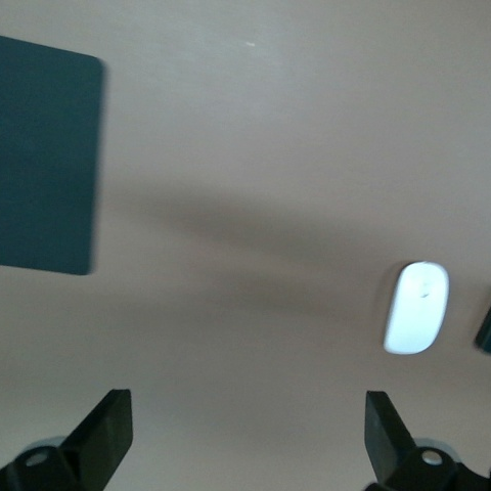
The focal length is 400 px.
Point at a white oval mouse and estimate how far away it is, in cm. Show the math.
Pixel: (417, 311)
Edges: (392, 302), (443, 315)
Size in the image = sqrt((443 - 392)^2 + (315 - 302)^2) = 53 px
Actual size ≈ 6.2 cm
Distance from the camera = focal length * actual size / size in the image = 400 * 6.2 / 53 = 46.8 cm
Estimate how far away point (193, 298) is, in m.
0.428
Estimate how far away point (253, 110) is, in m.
0.377
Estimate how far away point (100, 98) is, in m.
0.357
